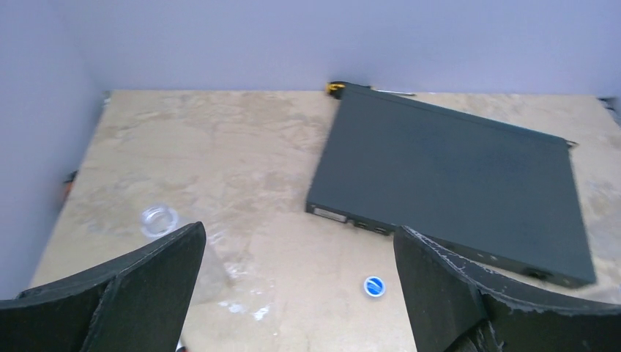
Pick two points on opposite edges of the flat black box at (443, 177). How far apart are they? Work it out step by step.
True size: about 43.7 cm
Opposite edges: (325, 144), (581, 217)
Apparent size = sqrt((581 - 325)^2 + (217 - 144)^2) = 266 px
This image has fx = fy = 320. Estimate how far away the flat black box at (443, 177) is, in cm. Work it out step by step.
Depth = focal length * true size / apparent size = 320 * 43.7 / 266 = 52.6 cm
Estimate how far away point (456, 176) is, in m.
0.54
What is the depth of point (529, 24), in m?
0.59
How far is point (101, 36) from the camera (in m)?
0.57
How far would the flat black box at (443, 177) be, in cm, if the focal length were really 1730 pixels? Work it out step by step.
Depth = focal length * true size / apparent size = 1730 * 43.7 / 266 = 284.2 cm
